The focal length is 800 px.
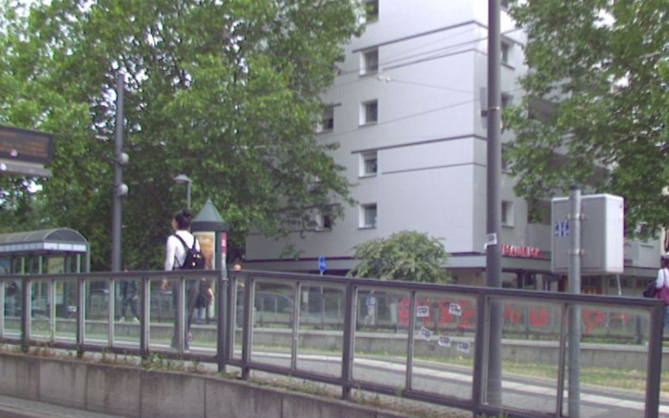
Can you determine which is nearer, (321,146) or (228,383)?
(228,383)

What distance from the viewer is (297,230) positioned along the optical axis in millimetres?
47181

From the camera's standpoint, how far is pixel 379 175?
142 feet

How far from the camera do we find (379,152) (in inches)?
1714

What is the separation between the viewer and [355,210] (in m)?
44.4

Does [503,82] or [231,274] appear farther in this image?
[231,274]

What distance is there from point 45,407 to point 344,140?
37089 millimetres

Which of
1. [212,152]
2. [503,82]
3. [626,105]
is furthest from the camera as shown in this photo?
[212,152]

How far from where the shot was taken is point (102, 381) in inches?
322

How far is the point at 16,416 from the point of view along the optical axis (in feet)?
27.4

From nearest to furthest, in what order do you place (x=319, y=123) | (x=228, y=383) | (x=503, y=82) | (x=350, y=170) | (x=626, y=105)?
(x=503, y=82), (x=228, y=383), (x=626, y=105), (x=319, y=123), (x=350, y=170)

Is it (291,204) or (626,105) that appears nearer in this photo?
(626,105)

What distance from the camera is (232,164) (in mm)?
42010

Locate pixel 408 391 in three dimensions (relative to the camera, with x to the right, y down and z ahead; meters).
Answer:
(0.55, 1.30, 5.79)

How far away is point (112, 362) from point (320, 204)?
104 ft

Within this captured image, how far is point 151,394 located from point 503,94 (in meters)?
4.34

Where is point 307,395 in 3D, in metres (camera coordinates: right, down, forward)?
(-0.21, 1.46, 6.36)

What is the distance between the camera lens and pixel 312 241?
152 ft

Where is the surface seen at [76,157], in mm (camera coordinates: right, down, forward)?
(-11549, -2211, 36362)

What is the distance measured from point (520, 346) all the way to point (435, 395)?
31.4 ft

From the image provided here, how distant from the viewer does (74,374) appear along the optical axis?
8.53 m

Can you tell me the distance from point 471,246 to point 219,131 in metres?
13.4

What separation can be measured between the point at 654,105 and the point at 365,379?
28942 mm
